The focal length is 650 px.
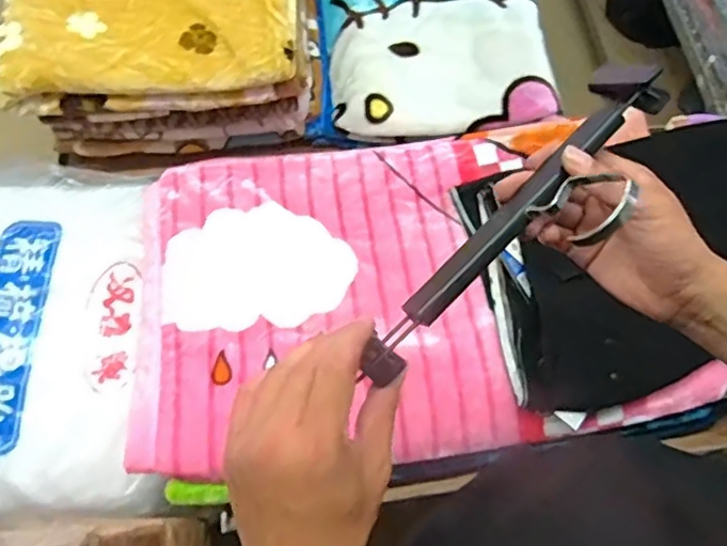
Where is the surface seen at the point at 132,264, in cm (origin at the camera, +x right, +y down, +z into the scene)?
(-39.1, -1.8, 112.9)

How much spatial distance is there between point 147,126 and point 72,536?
670 mm

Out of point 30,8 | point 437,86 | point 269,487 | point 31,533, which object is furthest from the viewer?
point 437,86

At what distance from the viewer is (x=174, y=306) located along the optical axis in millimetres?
1004

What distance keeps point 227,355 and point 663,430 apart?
68.2 centimetres

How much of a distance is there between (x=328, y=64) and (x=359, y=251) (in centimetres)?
45.6

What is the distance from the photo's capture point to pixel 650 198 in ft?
1.30

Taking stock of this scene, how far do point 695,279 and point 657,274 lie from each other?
0.02 meters

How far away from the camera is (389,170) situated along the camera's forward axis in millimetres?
1087

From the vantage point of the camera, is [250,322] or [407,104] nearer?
[250,322]

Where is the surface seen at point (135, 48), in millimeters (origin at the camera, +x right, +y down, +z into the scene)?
(-365, -360, 1025)

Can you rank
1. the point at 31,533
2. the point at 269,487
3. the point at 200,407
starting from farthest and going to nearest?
the point at 200,407, the point at 31,533, the point at 269,487

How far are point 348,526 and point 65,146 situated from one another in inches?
42.25

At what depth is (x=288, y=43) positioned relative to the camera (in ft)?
3.34

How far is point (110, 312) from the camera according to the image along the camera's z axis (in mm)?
1111

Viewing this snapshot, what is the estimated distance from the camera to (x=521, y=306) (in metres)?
0.98

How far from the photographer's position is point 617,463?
433 mm

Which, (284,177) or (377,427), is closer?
(377,427)

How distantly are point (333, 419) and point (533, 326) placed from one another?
26.47 inches

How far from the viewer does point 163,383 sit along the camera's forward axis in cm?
95.8

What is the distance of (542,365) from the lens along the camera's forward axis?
3.087 feet

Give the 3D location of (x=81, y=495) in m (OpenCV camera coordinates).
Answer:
(-0.429, 0.335, 1.055)
